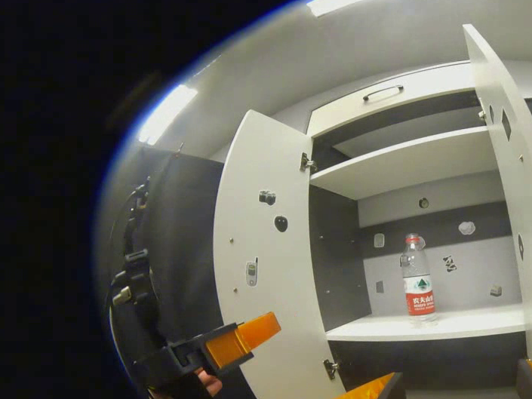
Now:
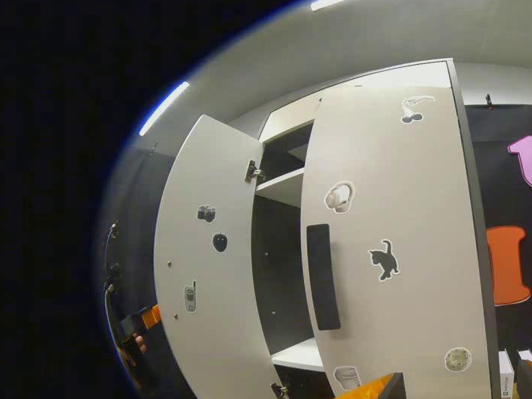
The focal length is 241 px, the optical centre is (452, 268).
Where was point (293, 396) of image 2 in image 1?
[343, 373]
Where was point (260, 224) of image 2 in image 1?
[315, 210]
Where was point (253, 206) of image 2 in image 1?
[308, 193]
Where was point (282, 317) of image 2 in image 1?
[337, 296]
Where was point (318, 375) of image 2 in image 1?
[370, 351]
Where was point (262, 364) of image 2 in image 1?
[317, 340]
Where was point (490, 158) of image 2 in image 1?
hidden
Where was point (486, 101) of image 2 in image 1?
hidden
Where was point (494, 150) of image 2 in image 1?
hidden
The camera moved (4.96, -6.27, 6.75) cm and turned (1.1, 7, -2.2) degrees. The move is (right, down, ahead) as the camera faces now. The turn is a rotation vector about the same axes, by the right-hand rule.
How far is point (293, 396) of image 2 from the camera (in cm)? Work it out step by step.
Match in image 1: (343, 373)
Lens distortion: too large to triangulate
Estimated depth ≈ 48.5 cm
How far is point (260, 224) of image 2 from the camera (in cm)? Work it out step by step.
Match in image 1: (315, 210)
Lens distortion: too large to triangulate
Estimated depth ≈ 46.3 cm
